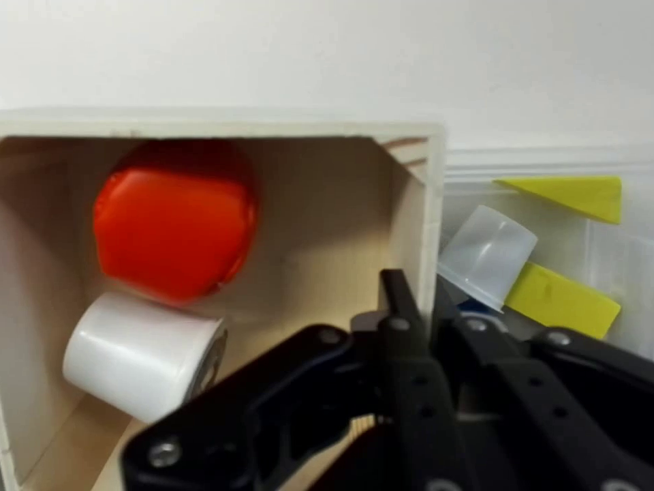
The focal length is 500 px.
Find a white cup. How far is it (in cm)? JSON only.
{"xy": [486, 253], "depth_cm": 27.2}
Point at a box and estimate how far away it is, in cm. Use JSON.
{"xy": [350, 181], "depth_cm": 18.1}
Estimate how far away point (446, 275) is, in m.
0.280
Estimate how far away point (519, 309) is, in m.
0.294
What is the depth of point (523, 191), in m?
0.290
